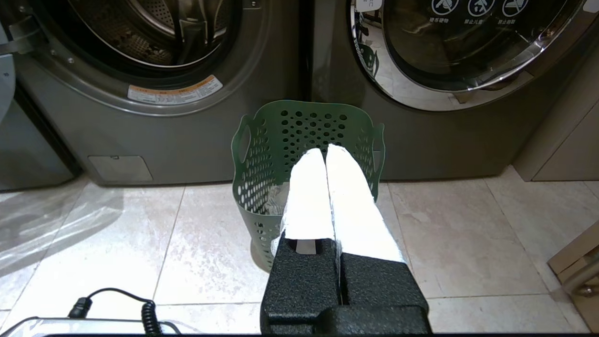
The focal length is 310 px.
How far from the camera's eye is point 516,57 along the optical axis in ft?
2.460

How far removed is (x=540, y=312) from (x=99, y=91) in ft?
4.153

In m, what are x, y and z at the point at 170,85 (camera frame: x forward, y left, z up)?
(0.819, 0.342, 0.221)

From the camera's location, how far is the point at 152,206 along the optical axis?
0.991 m

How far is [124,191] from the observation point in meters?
1.034

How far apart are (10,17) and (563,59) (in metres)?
1.270

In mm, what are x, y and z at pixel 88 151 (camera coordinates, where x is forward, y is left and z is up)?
(911, 626, 53)

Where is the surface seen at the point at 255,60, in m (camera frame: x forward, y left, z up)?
(0.771, 0.110, 0.270)

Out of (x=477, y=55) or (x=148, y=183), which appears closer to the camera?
(x=477, y=55)

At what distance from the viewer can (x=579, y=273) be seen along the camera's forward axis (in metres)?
0.760

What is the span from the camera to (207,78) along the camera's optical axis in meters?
0.813

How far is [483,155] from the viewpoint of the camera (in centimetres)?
99.6

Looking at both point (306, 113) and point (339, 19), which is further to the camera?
point (306, 113)

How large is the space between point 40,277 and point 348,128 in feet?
3.058

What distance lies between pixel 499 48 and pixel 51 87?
3.624 ft

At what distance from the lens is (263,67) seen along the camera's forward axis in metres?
0.778

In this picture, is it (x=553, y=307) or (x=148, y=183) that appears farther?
(x=148, y=183)

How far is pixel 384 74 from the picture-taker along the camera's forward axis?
0.756 m

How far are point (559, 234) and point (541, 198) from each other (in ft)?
0.465

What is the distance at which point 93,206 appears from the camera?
38.95 inches

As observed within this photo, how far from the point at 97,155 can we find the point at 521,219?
1.333 m
